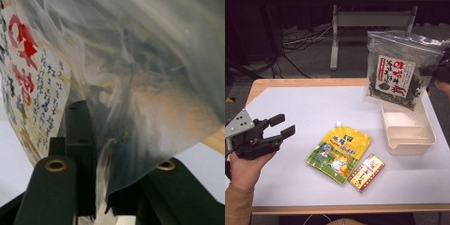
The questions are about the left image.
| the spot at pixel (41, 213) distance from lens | 5 centimeters |
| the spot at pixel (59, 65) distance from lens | 9 centimeters |
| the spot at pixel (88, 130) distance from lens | 8 centimeters |
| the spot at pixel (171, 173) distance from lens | 7 centimeters |
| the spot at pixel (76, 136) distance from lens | 8 centimeters |
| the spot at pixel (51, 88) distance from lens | 10 centimeters |
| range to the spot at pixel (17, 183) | 37 centimeters |
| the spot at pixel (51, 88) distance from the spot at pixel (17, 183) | 31 centimeters |
